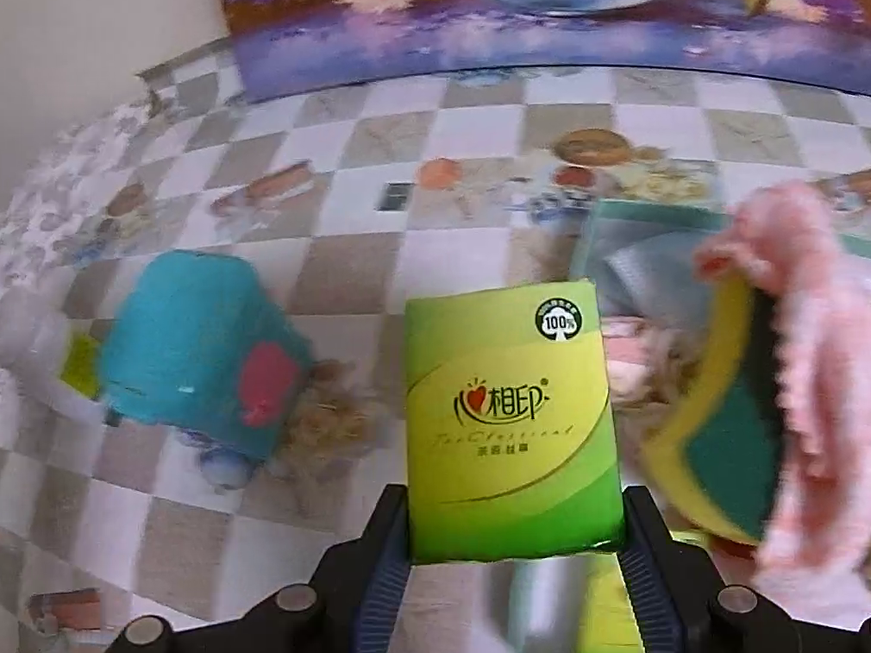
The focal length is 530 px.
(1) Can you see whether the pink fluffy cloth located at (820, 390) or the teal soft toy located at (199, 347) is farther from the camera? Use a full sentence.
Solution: Comparing the teal soft toy located at (199, 347) and the pink fluffy cloth located at (820, 390), the more distant object is the teal soft toy.
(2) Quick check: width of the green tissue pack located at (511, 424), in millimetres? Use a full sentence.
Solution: The green tissue pack located at (511, 424) measures 45 millimetres across.
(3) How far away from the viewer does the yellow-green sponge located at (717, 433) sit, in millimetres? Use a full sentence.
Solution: The z-distance from the camera to the yellow-green sponge located at (717, 433) is 178 millimetres.
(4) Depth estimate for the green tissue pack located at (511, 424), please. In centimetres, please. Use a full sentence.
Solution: The green tissue pack located at (511, 424) is at a depth of 11.5 centimetres.
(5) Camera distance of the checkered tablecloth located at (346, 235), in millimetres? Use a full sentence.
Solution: The distance from the camera to the checkered tablecloth located at (346, 235) is 327 millimetres.
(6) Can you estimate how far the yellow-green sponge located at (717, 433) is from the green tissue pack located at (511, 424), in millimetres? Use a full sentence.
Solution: The straight-line distance between the green tissue pack located at (511, 424) and the yellow-green sponge located at (717, 433) is 98 millimetres.
